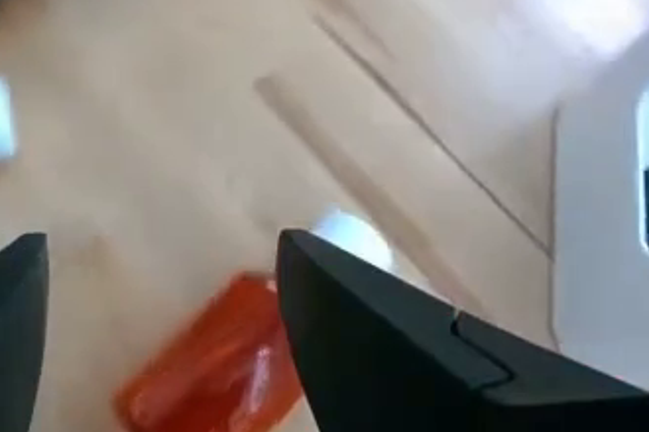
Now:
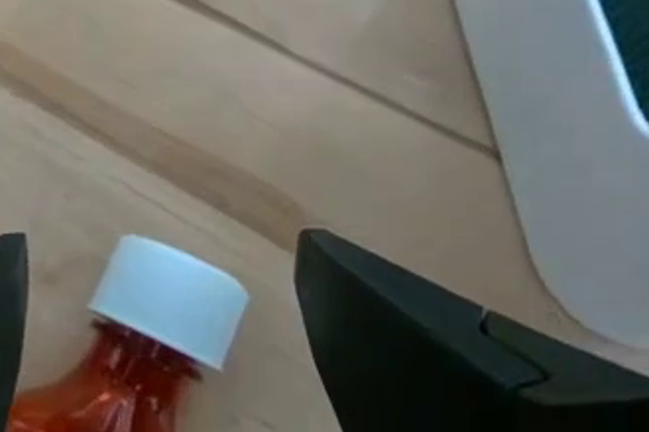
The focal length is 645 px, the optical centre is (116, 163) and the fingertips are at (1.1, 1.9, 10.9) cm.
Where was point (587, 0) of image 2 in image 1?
[638, 180]
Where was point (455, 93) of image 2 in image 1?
[537, 211]
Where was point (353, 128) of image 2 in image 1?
[471, 209]
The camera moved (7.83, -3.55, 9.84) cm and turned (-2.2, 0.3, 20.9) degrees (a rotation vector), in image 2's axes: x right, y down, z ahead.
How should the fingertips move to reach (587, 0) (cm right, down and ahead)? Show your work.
Match in image 1: (638, 180)
Lens distortion: small, but the shift is too small to rely on once the turn is undone
Depth ≈ 10.8 cm
Right of the camera = (x - centre x) × depth / focal length = (587 - 116) × 10.8 / 645 = 7.9 cm
Down from the camera = (y - centre y) × depth / focal length = (0 - 163) × 10.8 / 645 = -2.7 cm
Offset = (right, down, depth) - fingertips = (7.9, -2.7, 10.8) - (1.1, 1.9, 10.9) = (6.8, -4.6, -0.1) cm
Between the fingers? no
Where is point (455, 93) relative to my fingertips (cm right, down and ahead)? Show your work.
Match in image 1: (537, 211)
Lens distortion: too large to triangulate
Depth ≈ 16.0 cm
Right of the camera = (x - centre x) × depth / focal length = (455 - 116) × 16.0 / 645 = 8.4 cm
Down from the camera = (y - centre y) × depth / focal length = (93 - 163) × 16.0 / 645 = -1.7 cm
Offset = (right, down, depth) - fingertips = (8.4, -1.7, 16.0) - (1.1, 1.9, 10.9) = (7.3, -3.6, 5.1) cm
Between the fingers? no
